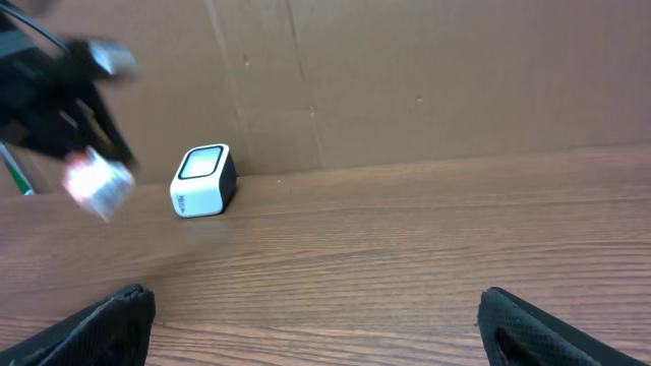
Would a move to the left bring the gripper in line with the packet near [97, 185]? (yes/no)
yes
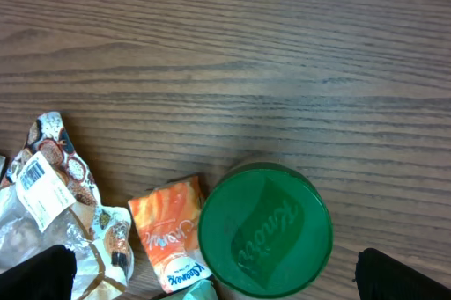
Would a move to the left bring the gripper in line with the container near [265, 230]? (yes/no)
no
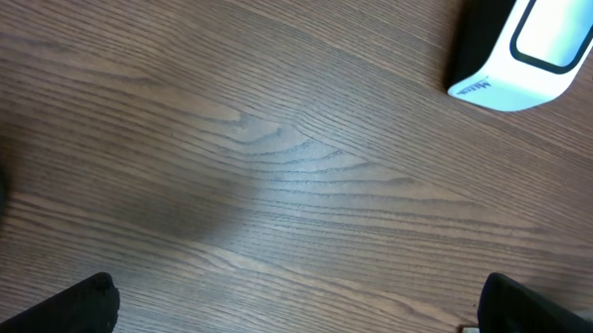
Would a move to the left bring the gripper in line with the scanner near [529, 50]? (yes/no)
no
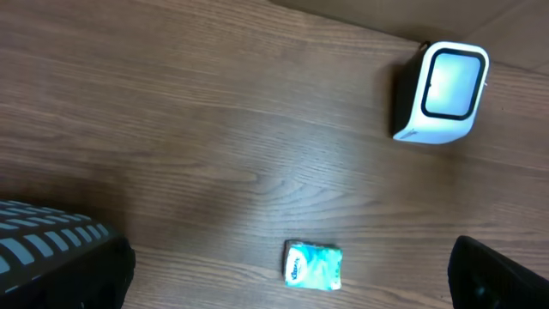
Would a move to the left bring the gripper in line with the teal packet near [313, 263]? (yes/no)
no
